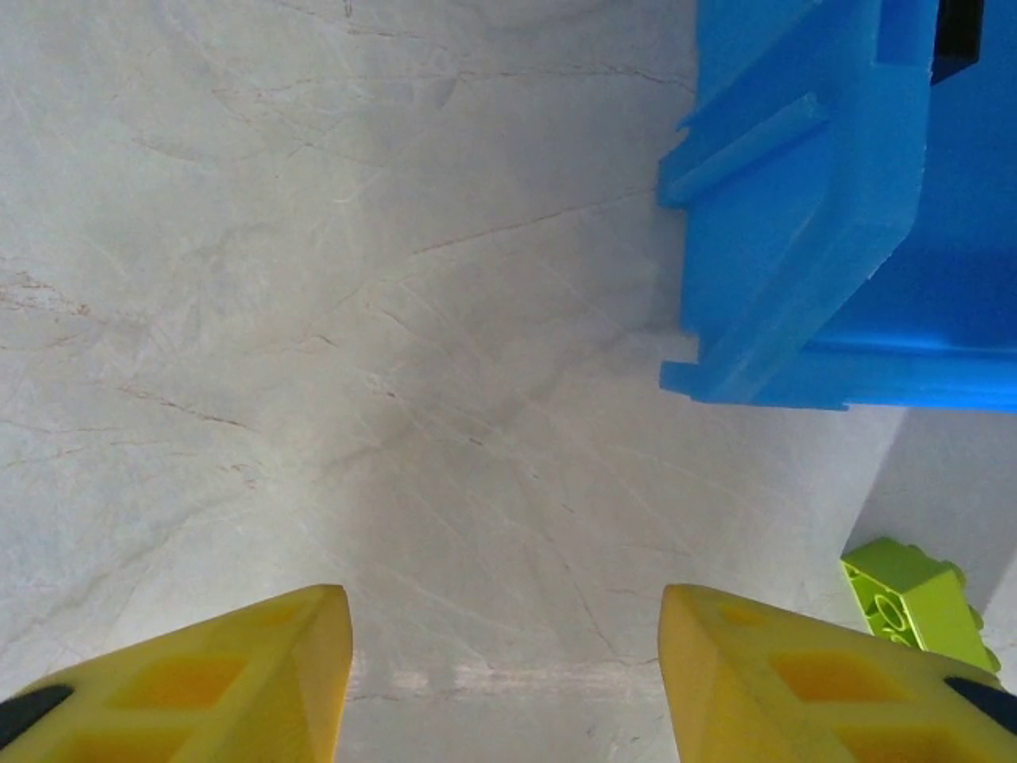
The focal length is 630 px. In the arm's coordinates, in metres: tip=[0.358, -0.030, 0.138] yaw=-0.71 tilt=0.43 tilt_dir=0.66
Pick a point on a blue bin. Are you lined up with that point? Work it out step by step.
Blue bin: pixel (842, 175)
Spot straight below the gripper: (469, 476)
Error right in the picture ~ 0.063 m
Error up in the picture ~ 0.073 m
Picture right, in the arm's axes = (cos(yaw), sin(yaw)) = (cos(-0.71), sin(-0.71)) = (0.758, -0.652)
Picture up, in the arm's axes = (-sin(yaw), cos(yaw)) = (0.652, 0.758)
Move = error right * picture right + error up * picture up = 0.063 * (0.758, -0.652) + 0.073 * (0.652, 0.758) = (0.095, 0.014) m
Goal = tip + move = (0.358, -0.030) + (0.095, 0.014) = (0.453, -0.016) m
Distance to move = sqrt(0.095**2 + 0.014**2) = 0.096 m
Lined up (within 0.02 m)? 0.096 >= 0.02, so no
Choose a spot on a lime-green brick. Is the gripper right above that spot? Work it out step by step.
Lime-green brick: pixel (909, 595)
Spot straight below the gripper: (469, 476)
Error right in the picture ~ 0.136 m
Error up in the picture ~ -0.034 m
Picture right, in the arm's axes = (cos(yaw), sin(yaw)) = (cos(-0.71), sin(-0.71)) = (0.758, -0.652)
Picture up, in the arm's axes = (-sin(yaw), cos(yaw)) = (0.652, 0.758)
Move = error right * picture right + error up * picture up = 0.136 * (0.758, -0.652) + (-0.034) * (0.652, 0.758) = (0.081, -0.114) m
Goal = tip + move = (0.358, -0.030) + (0.081, -0.114) = (0.439, -0.144) m
Distance to move = sqrt(0.081**2 + (-0.114)**2) = 0.140 m
Lined up (within 0.02 m)? 0.140 >= 0.02, so no
